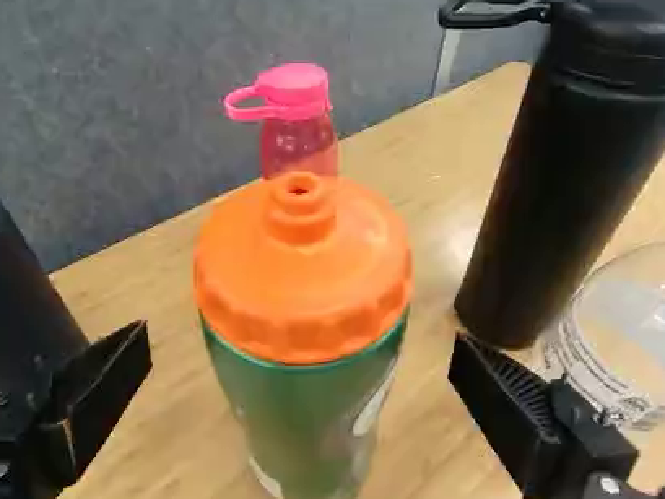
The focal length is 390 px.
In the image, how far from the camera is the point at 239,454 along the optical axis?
0.27 metres

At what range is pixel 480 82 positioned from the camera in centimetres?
71.9

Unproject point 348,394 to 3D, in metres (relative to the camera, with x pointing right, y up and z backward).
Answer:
(0.005, -0.046, -0.123)

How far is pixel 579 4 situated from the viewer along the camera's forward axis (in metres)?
0.19

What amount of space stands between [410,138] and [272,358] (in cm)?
52.1

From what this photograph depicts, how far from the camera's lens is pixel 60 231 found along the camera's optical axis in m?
0.39

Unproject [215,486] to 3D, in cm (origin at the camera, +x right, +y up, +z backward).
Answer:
(-7.8, -15.8, -25.0)

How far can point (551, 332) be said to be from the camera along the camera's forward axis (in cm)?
21.1

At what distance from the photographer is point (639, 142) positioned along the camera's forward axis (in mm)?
197

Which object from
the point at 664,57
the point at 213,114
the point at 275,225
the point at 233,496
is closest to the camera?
the point at 275,225

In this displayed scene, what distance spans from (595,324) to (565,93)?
0.11 metres

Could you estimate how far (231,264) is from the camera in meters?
0.11

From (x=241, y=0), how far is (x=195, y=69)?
84 millimetres

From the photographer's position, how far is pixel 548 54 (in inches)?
7.98

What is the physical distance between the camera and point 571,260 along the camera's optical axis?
0.25 m

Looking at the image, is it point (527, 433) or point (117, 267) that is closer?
point (527, 433)

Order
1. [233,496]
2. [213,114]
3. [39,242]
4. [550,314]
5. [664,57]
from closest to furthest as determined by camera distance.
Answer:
1. [664,57]
2. [233,496]
3. [550,314]
4. [39,242]
5. [213,114]

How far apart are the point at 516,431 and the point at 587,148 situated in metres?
0.15

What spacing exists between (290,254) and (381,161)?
0.45m

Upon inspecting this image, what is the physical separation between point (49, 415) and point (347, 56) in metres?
0.54

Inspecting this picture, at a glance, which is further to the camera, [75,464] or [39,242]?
[39,242]

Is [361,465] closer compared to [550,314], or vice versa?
[361,465]

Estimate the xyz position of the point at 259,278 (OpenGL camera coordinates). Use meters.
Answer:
(-0.020, -0.008, -0.104)
